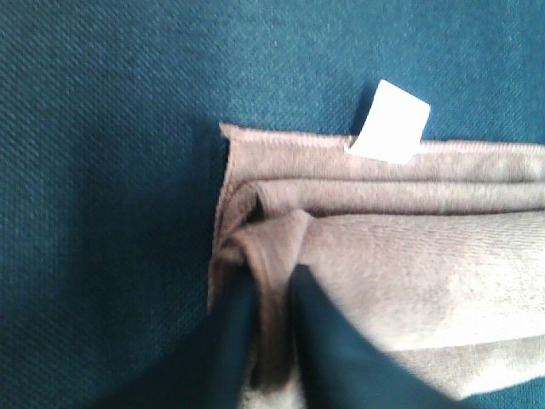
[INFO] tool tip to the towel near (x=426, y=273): 65 mm.
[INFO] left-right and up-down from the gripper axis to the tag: 52 mm right, then 34 mm up.
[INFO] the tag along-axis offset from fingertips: 77 mm.
